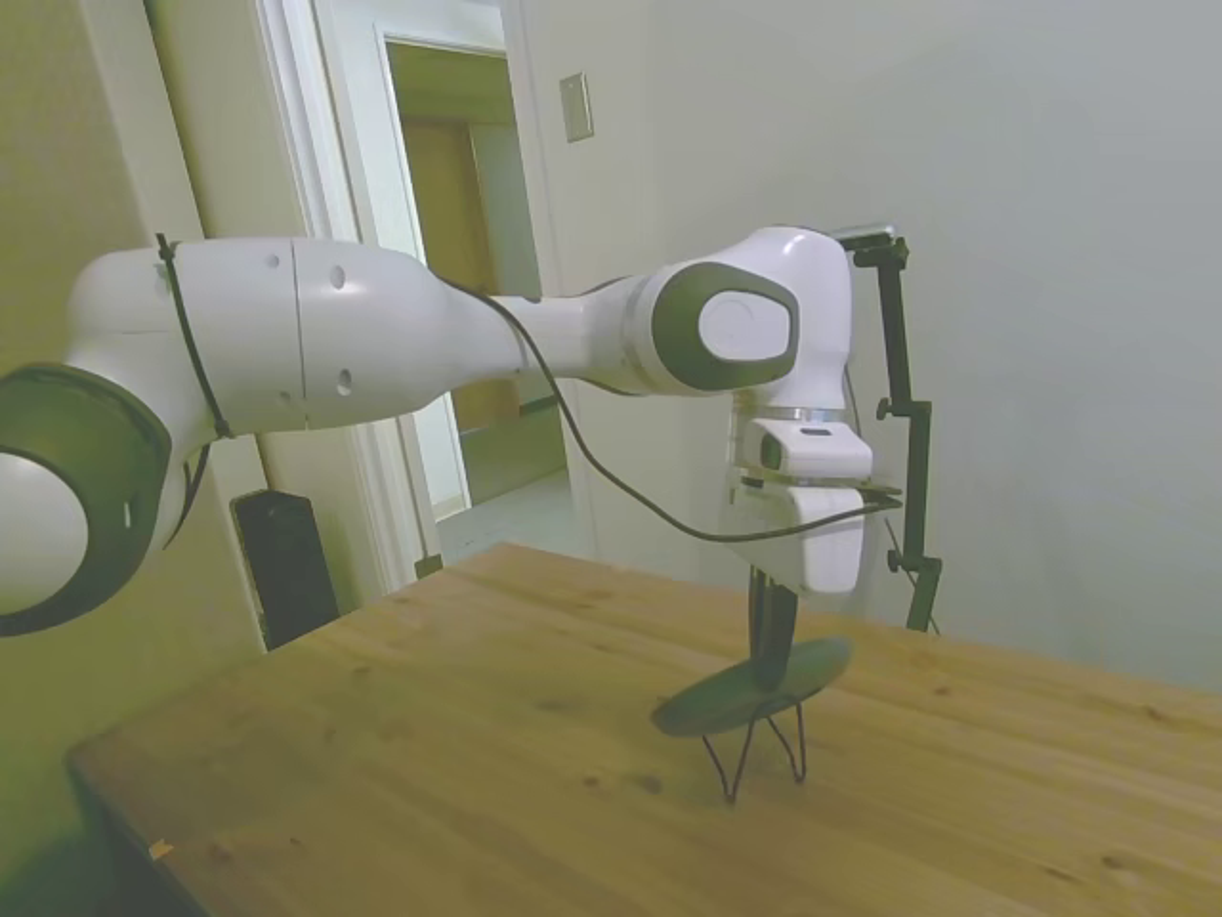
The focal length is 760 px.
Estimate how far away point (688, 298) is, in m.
0.486
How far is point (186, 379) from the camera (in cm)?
37.7
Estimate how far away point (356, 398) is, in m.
0.416
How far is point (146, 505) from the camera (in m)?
0.347
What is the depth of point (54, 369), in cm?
33.7
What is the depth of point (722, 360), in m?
0.491
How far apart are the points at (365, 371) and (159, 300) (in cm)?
10.1
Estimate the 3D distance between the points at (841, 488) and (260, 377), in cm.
35.6
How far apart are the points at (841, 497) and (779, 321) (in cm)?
12.3
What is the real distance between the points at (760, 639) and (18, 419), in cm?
48.0
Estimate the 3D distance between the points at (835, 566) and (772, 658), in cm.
12.2
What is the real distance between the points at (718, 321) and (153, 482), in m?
0.330
